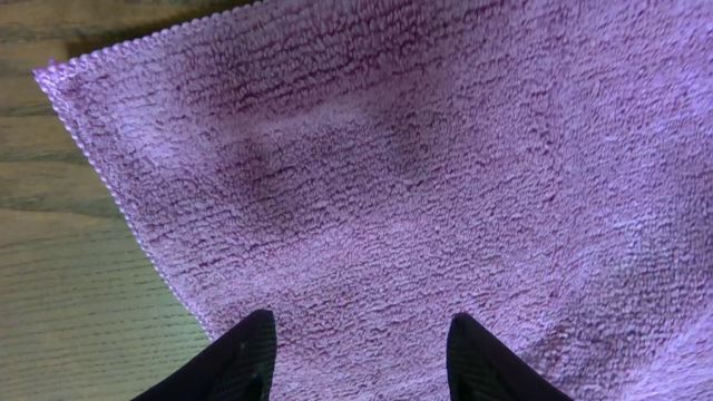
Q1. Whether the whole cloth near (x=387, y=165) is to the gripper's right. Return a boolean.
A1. true

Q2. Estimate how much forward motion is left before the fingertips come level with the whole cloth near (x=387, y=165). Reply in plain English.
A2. Counting only the direction the gripper points, the whole cloth near (x=387, y=165) is ahead of the jaw tips by 5.1 centimeters.

